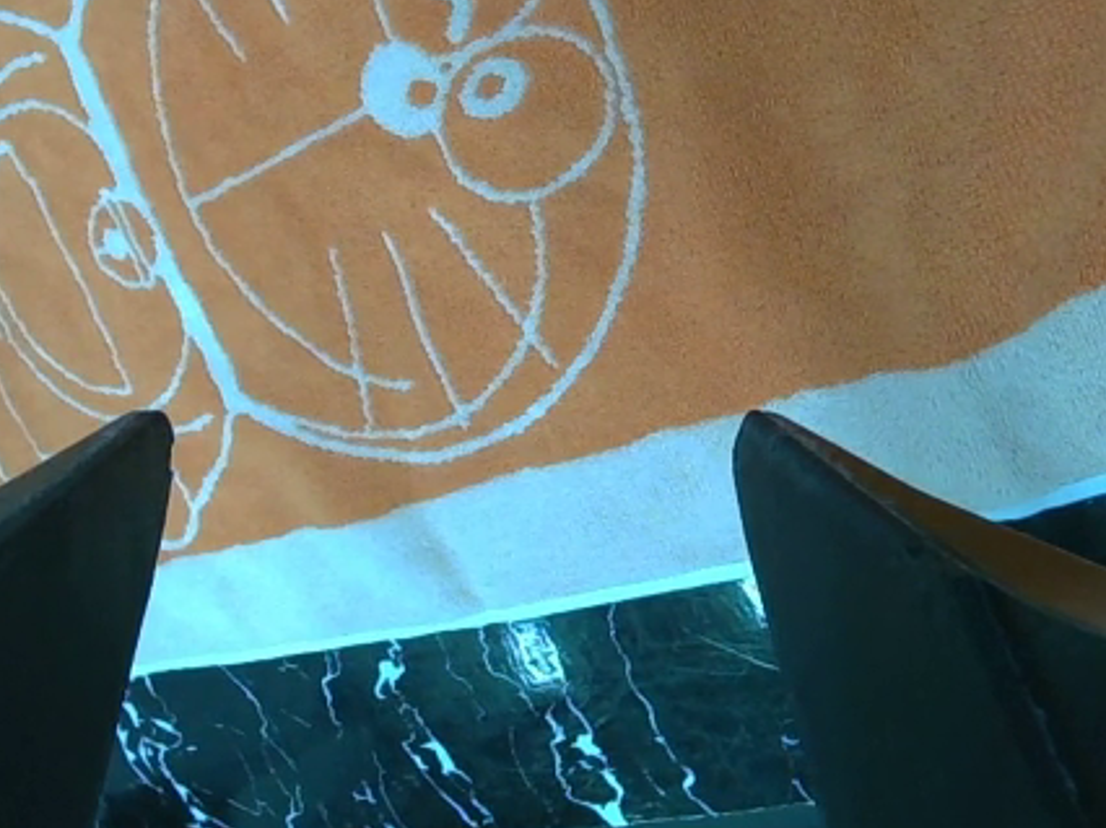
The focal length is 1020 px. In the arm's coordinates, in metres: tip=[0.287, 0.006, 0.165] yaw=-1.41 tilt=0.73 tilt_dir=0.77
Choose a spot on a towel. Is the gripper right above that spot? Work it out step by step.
Towel: at (455, 89)
Spot straight below the gripper: (707, 228)
Error right in the image ~ -0.076 m
Error up in the image ~ 0.035 m
Image right, in the arm's axes = (cos(yaw), sin(yaw)) = (cos(-1.41), sin(-1.41)) = (0.160, -0.987)
Image up, in the arm's axes = (-sin(yaw), cos(yaw)) = (0.987, 0.160)
Move = error right * image right + error up * image up = -0.076 * (0.160, -0.987) + 0.035 * (0.987, 0.160) = (0.022, 0.081) m
Target = tip + move = (0.287, 0.006) + (0.022, 0.081) = (0.309, 0.087) m
Distance to move = sqrt(0.022**2 + 0.081**2) = 0.084 m
Lined up (within 0.02 m)? 0.084 >= 0.02, so no
